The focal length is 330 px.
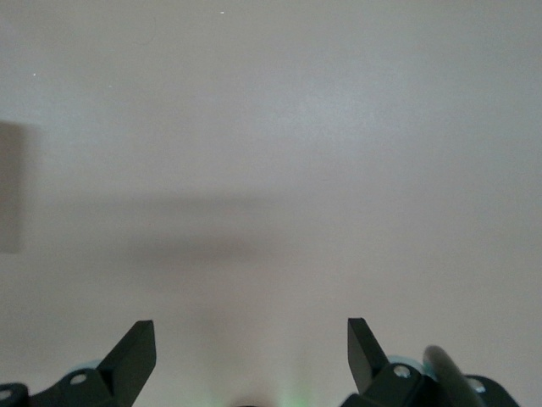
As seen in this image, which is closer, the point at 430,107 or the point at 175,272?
the point at 430,107

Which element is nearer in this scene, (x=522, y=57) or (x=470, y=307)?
(x=522, y=57)

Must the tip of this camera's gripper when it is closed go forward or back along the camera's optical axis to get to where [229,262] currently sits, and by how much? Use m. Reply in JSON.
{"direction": "forward", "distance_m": 0.481}

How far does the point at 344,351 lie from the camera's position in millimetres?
669

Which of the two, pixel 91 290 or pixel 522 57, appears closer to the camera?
pixel 522 57

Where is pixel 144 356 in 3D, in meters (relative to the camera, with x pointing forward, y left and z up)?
(0.138, 0.055, -0.064)

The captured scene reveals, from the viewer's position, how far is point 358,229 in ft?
2.063

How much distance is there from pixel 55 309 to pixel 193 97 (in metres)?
0.516

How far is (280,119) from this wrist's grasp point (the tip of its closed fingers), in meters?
0.487

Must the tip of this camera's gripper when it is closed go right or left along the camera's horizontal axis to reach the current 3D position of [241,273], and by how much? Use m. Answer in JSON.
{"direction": "left", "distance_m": 0.051}

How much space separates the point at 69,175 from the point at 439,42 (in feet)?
2.367

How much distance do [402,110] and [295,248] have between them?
322 mm

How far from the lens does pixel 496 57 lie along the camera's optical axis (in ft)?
1.884

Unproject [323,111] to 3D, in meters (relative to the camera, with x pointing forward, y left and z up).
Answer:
(0.595, -0.092, 0.170)

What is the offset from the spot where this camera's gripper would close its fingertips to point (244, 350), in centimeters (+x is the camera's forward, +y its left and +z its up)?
(51.0, 4.9, -24.1)

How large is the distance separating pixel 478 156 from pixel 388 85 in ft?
0.707

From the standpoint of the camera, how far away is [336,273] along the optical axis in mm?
644

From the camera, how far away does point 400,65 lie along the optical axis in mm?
580

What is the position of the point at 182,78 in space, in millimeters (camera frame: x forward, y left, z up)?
(591, 164, 229)

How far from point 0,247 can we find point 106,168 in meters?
0.275

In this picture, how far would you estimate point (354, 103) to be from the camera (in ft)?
1.942

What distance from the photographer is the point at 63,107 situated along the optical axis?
1.975 ft

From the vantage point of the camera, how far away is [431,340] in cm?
66.2

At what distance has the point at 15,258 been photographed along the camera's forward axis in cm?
65.0

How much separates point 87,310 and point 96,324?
1.34 inches
